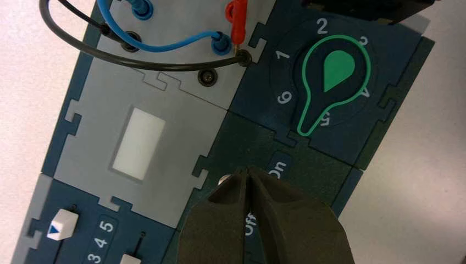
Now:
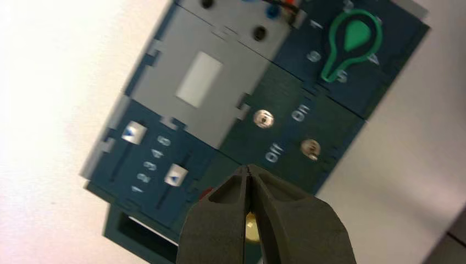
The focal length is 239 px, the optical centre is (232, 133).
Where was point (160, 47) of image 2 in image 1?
[80, 109]
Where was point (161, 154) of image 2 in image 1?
[106, 243]
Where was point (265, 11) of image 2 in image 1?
[210, 46]
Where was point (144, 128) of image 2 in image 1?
[77, 215]
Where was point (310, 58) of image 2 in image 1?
[281, 100]
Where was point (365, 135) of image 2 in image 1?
hidden
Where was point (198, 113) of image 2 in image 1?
[145, 188]
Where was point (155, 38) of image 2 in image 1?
[72, 98]
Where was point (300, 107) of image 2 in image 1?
[276, 165]
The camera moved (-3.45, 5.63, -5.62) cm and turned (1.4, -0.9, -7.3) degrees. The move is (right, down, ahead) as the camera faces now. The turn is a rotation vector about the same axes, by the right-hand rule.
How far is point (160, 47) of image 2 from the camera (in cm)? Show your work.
Match in image 1: (80, 109)
Lens distortion: small
Corrected for the turn = (80, 109) rotated by (-1.4, 0.9, 7.3) degrees = (90, 96)
Disparity in x = 90 − 160 = -70 px
Pixels from centre = 90 − 232 = -142 px
Depth = (focal length × move right − pixels from centre × move ahead) / disparity = (239 × (-3.45) − (-142) × (-5.62)) / (-70) = (-824.55 − 798.04) / (-70) = -1622.59 / (-70) = 23.2 cm
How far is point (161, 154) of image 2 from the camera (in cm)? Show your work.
Match in image 1: (106, 243)
Lens distortion: small
Corrected for the turn = (106, 243) rotated by (-1.4, 0.9, 7.3) degrees = (96, 232)
Disparity in y = 232 − 154 = 78 px
Pixels from centre = 232 − 133 = 99 px
Depth = (focal length × move down − pixels from centre × move ahead) / disparity = (239 × 5.63 − 99 × (-5.62)) / 78 = (1345.57 − (-556.38)) / 78 = 1901.95 / 78 = 24.4 cm
